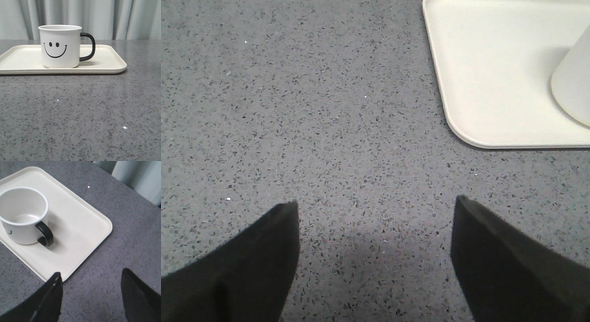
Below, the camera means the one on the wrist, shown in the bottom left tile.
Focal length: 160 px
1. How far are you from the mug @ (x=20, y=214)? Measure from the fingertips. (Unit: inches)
13 inches
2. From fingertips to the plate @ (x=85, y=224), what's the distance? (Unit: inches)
12 inches
